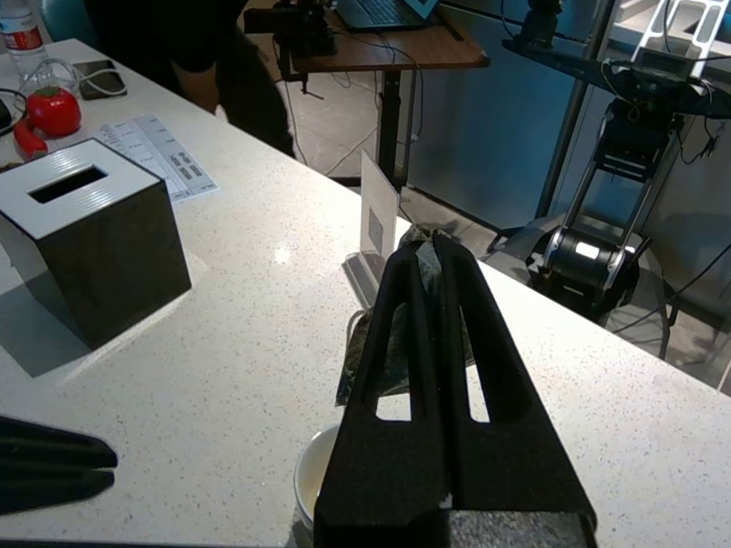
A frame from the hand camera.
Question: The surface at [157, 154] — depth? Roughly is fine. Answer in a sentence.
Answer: It's about 881 mm away.

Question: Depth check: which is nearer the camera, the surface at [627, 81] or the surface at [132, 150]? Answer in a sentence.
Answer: The surface at [132, 150] is the nearer one.

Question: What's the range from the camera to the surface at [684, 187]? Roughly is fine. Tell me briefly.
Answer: 1325 mm.

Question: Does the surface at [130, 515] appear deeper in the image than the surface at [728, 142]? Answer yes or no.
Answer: no

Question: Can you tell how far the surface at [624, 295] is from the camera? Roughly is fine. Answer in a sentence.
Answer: The camera is 1365 mm from the surface at [624, 295].

